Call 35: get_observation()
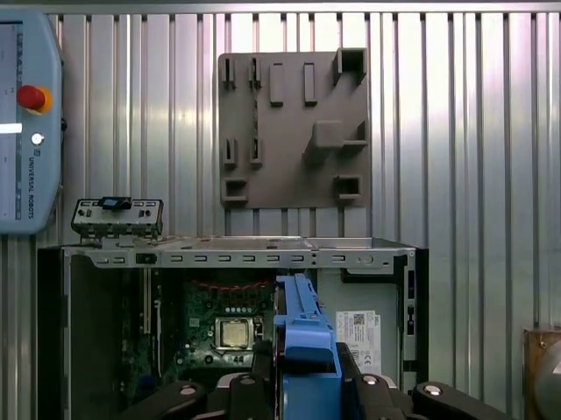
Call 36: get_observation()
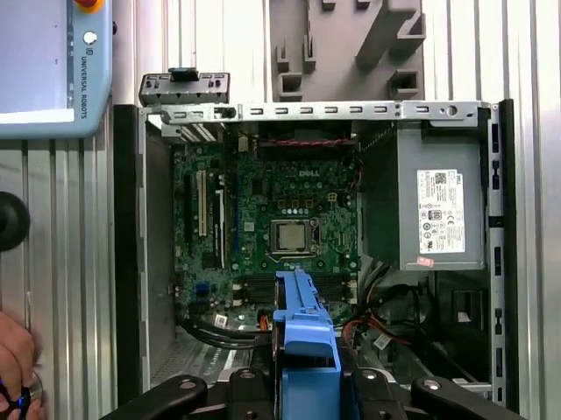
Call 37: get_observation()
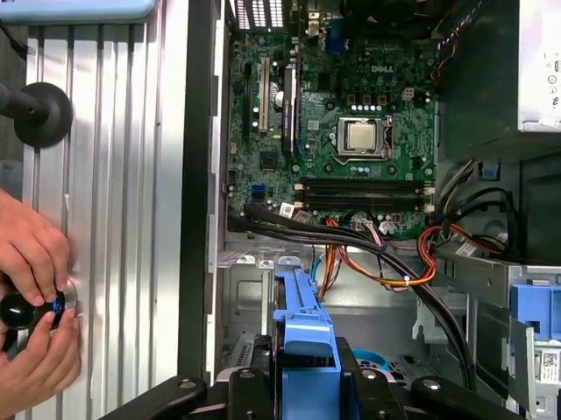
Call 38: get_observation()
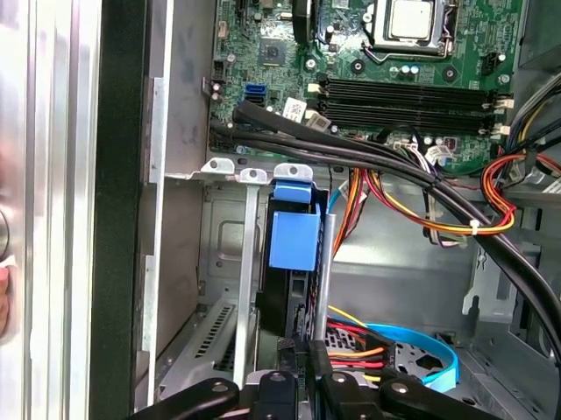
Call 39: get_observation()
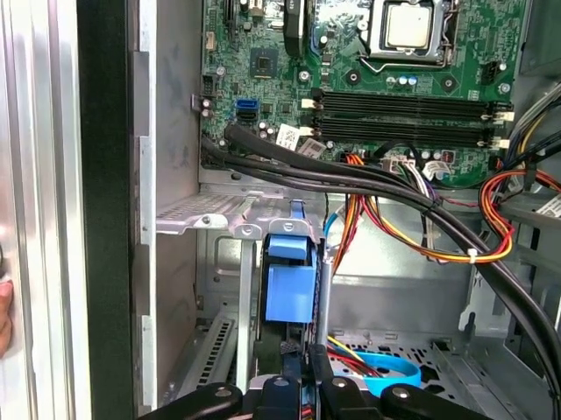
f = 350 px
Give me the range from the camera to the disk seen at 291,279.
around 15.6 centimeters
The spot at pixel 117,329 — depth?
around 14.4 centimeters
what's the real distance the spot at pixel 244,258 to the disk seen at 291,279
around 2.3 centimeters
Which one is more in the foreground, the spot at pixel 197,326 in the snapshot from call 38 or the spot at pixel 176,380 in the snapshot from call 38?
the spot at pixel 176,380 in the snapshot from call 38
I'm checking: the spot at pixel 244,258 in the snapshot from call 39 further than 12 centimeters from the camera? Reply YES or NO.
YES
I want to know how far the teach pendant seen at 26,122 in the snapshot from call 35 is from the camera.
around 44.5 centimeters
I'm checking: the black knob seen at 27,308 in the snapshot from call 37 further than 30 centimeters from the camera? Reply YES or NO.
YES
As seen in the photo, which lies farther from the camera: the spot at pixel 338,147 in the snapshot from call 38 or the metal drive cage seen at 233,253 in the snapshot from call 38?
the metal drive cage seen at 233,253 in the snapshot from call 38
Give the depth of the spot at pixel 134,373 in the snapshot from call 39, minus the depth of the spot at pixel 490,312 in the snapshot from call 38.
-10.5 centimeters
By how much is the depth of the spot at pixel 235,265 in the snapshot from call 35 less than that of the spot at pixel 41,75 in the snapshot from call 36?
13.3 centimeters
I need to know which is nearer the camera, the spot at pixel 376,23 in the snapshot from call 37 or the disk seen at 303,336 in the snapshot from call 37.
the disk seen at 303,336 in the snapshot from call 37
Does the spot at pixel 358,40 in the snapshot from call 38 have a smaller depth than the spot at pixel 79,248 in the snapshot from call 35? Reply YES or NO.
YES
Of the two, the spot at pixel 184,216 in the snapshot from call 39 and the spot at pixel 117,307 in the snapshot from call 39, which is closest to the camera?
the spot at pixel 117,307 in the snapshot from call 39
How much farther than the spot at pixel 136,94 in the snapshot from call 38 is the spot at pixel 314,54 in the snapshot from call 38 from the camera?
around 14.4 centimeters
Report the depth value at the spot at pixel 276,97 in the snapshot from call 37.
around 40.5 centimeters
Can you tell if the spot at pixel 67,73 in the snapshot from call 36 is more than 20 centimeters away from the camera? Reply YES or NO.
YES
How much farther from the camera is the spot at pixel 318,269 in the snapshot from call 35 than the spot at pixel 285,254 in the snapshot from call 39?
17.9 centimeters
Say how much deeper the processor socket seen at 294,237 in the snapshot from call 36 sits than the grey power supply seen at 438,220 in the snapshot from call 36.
around 13.5 centimeters
